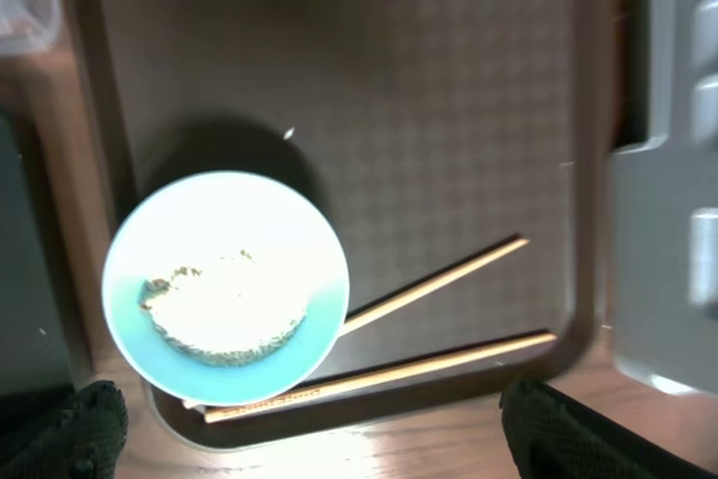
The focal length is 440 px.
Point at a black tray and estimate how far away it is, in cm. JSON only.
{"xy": [438, 95], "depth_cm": 26.6}
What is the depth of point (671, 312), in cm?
26.9
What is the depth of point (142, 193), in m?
0.25
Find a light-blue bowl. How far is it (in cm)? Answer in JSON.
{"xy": [220, 212], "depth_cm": 24.3}
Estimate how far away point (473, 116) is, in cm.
27.1
